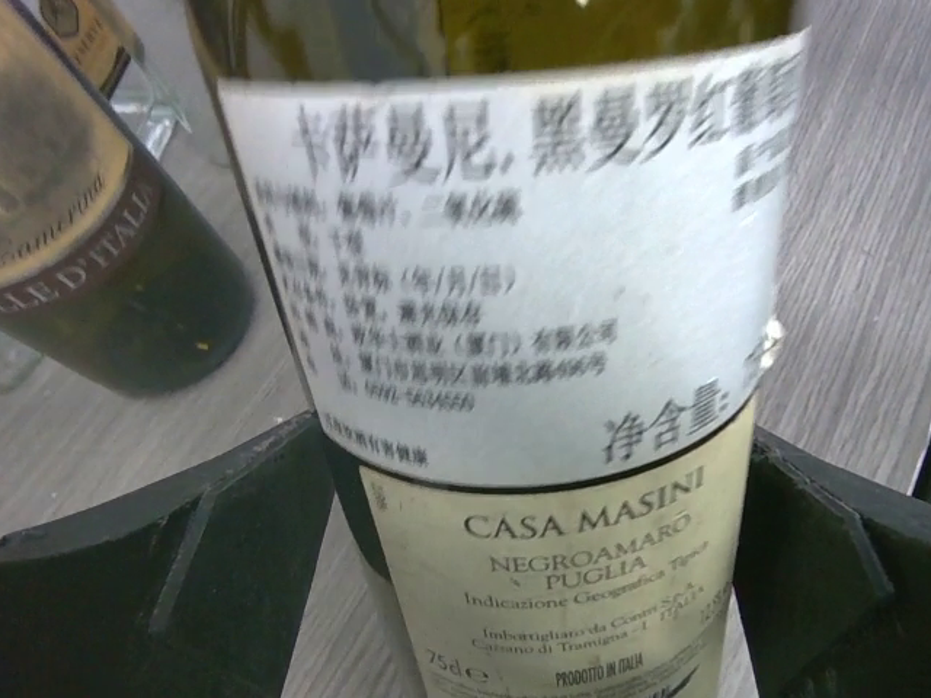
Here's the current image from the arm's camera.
Input: If the wine bottle at <67, 246> is to end up where the pale printed label at <521, 221> is now, must it go left or right in the camera view?
Output: right
Input: Would shifting the pale printed label at <521, 221> a little to the left in the picture bring it closer to the wine bottle at <67, 246> there?
Output: yes
Input: With fake shallow focus locked on the nearest part of the scene, which of the pale printed label at <521, 221> or the wine bottle at <67, 246> would look crisper?
Output: the pale printed label
Input: Which would a tape measure from the camera show a bigger reading for, the wine bottle at <67, 246> or the pale printed label at <521, 221>?
Output: the wine bottle
